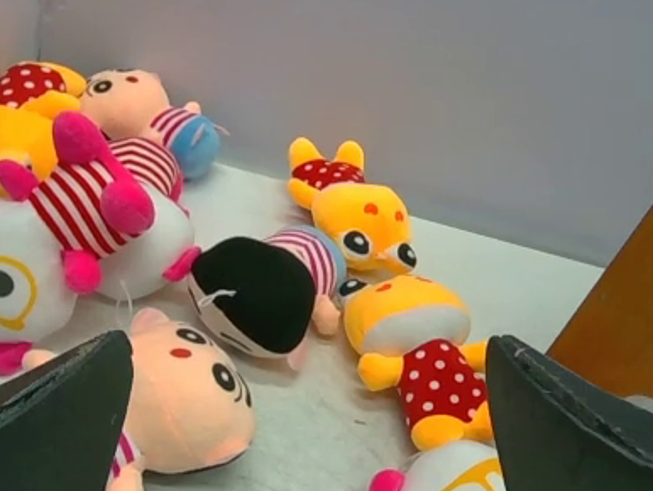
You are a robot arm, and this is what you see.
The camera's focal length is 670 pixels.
the peach-faced boy @ (188, 398) left-right offset from the fingertips (m; count right as positive) = -0.091
forward distance from the gripper tips along the gripper's pointing direction to the peach-faced boy @ (188, 398) (m) = 0.126
